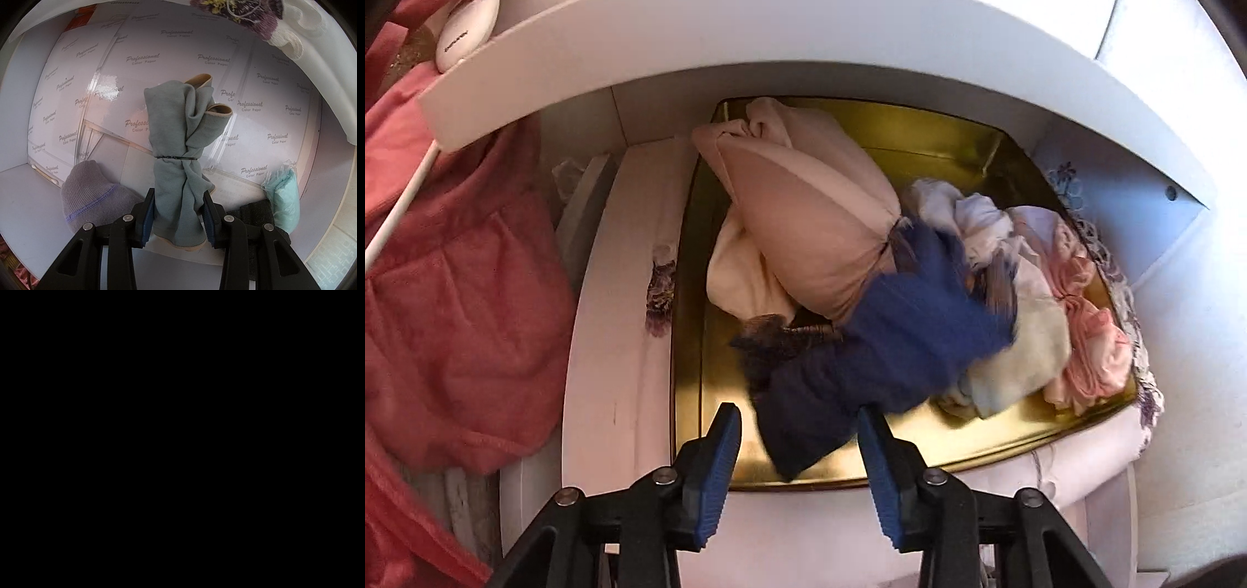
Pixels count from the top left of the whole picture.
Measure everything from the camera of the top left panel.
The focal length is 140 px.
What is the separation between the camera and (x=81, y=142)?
13.6 cm

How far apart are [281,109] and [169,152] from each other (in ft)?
0.510

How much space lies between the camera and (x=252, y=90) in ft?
0.423

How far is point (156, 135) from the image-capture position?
9.1cm

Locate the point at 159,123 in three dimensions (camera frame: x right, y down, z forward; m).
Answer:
(-0.011, -0.020, 0.088)

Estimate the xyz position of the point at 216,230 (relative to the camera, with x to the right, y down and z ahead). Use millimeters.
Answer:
(23, 46, 71)

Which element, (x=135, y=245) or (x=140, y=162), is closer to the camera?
(x=135, y=245)

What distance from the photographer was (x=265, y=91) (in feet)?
0.422

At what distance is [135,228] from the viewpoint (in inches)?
2.85

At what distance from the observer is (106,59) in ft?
0.396

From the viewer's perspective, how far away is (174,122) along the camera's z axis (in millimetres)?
87

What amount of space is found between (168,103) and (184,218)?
82 millimetres

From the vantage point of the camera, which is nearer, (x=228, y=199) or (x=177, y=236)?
(x=177, y=236)

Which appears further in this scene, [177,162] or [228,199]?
[228,199]

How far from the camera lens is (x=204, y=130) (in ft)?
0.277

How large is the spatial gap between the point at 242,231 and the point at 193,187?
0.045m

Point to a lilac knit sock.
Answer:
(93,196)

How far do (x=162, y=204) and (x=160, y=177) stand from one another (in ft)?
0.068
